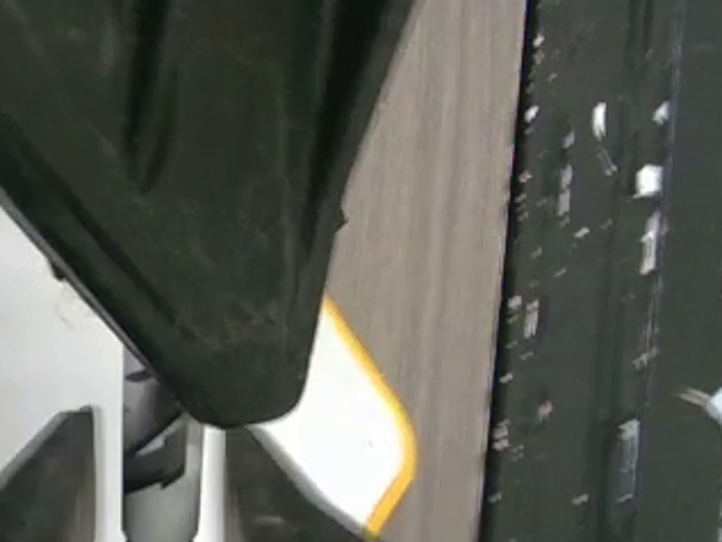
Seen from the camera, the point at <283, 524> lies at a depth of 9.8 cm.
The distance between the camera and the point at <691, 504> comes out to 45.7 cm.
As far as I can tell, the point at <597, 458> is 45.0 cm from the camera.
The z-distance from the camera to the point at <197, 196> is 9.5 cm.
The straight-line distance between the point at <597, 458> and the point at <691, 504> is 4.5 cm.
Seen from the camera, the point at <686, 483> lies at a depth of 45.6 cm.
